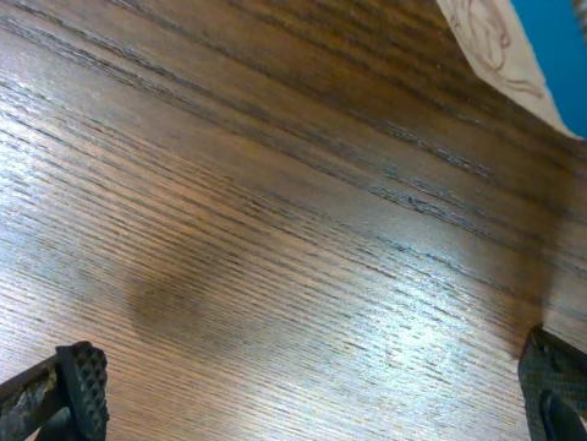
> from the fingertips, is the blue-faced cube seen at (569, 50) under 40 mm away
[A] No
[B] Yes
A
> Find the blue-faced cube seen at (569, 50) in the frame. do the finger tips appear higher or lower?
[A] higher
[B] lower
B
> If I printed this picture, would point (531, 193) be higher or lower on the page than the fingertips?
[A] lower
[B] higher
B
